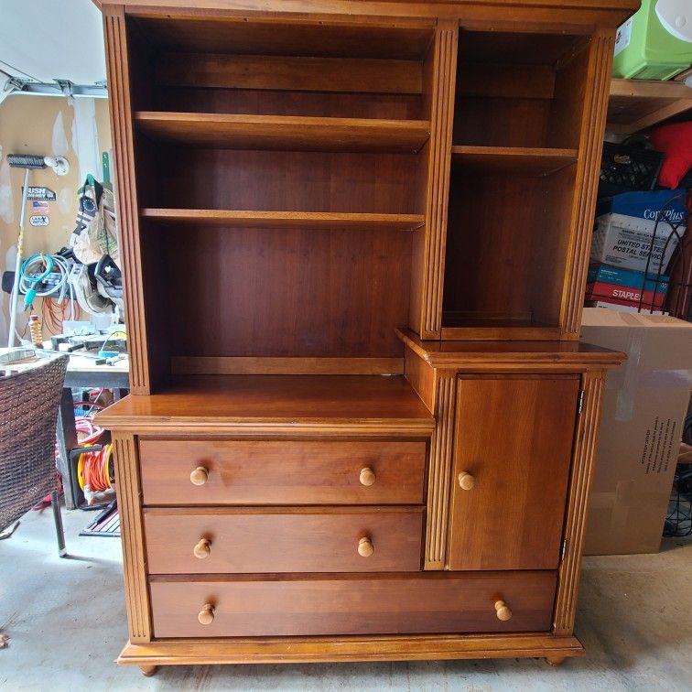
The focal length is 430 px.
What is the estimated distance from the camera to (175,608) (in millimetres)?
1261

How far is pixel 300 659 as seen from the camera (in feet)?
4.11

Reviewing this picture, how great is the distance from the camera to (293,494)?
1206 millimetres

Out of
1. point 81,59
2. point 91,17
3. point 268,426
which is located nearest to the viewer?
point 268,426

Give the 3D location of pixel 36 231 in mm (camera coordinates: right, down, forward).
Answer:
(-2344, -869, 3246)

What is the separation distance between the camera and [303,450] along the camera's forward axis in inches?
46.6

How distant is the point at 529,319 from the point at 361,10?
1094mm

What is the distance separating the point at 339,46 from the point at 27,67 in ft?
8.51

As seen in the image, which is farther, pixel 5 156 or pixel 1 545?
pixel 5 156

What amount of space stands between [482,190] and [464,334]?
0.54 metres

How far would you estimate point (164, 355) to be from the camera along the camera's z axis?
56.6 inches

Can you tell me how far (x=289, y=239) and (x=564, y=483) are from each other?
1170 millimetres

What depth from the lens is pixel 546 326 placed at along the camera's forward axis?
138 cm

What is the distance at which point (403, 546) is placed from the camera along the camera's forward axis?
124cm

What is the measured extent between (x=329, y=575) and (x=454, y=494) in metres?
0.43

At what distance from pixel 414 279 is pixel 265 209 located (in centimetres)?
57

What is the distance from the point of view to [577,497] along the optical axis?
1247 millimetres

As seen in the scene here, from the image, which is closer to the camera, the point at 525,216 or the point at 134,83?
the point at 134,83

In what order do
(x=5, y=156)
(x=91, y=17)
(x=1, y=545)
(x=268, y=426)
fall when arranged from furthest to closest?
1. (x=5, y=156)
2. (x=91, y=17)
3. (x=1, y=545)
4. (x=268, y=426)

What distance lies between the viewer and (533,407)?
118cm

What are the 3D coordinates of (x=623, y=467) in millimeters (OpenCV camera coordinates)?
(1182, 516, 1825)

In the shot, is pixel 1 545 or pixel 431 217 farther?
pixel 1 545

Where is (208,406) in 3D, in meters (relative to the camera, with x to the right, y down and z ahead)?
(-0.39, 0.17, 1.21)
